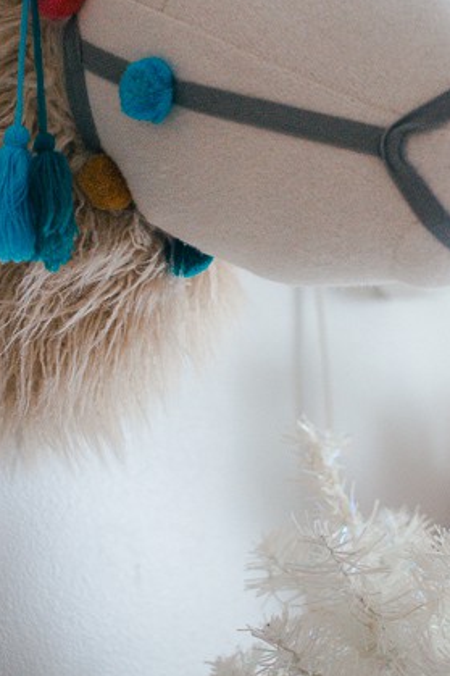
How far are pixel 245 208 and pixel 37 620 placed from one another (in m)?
0.40

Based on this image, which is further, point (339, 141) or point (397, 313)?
point (397, 313)

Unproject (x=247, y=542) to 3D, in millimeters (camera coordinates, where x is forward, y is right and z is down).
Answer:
(900, 23, 202)

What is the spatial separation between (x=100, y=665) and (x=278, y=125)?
50 centimetres

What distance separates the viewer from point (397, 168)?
45 centimetres

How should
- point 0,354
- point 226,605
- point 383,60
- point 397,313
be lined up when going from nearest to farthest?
point 383,60 → point 0,354 → point 226,605 → point 397,313

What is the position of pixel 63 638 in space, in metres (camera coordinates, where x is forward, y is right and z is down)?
(0.74, -0.13, 0.24)

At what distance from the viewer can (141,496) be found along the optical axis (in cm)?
81

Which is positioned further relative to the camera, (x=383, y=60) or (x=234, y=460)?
(x=234, y=460)

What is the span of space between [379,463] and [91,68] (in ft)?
2.08

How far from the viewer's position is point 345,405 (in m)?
1.01

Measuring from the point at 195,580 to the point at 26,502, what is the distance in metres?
0.21

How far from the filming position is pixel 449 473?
1121 millimetres

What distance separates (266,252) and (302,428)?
0.15 m

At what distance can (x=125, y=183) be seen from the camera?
573 millimetres

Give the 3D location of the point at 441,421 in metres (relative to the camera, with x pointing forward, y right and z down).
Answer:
(1.12, 0.27, 0.10)

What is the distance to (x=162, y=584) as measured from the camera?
2.70ft

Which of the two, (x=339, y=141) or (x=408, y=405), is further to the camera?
(x=408, y=405)

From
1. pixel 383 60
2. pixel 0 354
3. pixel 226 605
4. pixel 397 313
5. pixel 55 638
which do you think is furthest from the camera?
pixel 397 313

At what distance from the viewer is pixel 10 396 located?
61cm

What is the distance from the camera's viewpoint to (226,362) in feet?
2.95

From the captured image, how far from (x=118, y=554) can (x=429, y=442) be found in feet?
1.52

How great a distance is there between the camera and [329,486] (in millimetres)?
600
